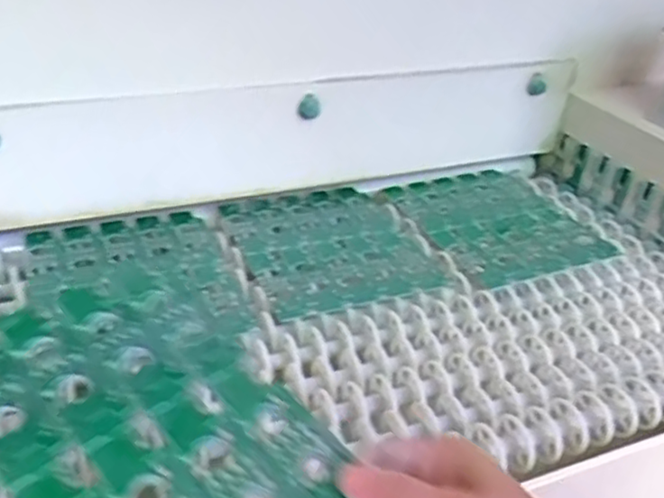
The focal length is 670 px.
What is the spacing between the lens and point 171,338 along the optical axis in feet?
1.22

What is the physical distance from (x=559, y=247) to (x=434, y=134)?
0.36 metres

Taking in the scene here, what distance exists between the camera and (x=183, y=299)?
40.1 centimetres

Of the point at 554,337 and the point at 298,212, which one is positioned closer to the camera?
the point at 554,337

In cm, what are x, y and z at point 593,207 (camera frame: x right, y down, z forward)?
(31.8, -5.1, 81.7)

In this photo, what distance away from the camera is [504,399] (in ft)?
1.71

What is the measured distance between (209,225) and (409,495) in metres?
0.46

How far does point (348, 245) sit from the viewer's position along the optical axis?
676mm

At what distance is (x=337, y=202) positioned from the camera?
76.0 cm

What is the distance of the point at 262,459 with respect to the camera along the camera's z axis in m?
0.32

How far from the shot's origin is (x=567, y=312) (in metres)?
0.62

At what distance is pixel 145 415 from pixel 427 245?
0.42 m

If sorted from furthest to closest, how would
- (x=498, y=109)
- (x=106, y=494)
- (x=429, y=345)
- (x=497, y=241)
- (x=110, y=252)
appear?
(x=498, y=109), (x=497, y=241), (x=110, y=252), (x=429, y=345), (x=106, y=494)

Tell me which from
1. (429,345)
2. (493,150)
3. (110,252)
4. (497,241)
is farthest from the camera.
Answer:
(493,150)

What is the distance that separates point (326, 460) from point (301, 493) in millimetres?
21

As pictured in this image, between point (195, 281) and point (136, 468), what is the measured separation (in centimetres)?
31.2

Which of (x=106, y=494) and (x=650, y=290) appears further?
(x=650, y=290)

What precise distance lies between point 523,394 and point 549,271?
0.580 feet

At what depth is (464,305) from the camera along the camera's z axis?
2.038 feet

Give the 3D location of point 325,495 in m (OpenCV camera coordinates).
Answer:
(-0.003, 0.113, 0.306)

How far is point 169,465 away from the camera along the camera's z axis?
0.31 metres

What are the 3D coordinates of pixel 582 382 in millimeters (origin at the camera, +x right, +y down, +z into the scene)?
(203, 109, 545)

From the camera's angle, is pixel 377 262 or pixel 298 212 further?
pixel 298 212
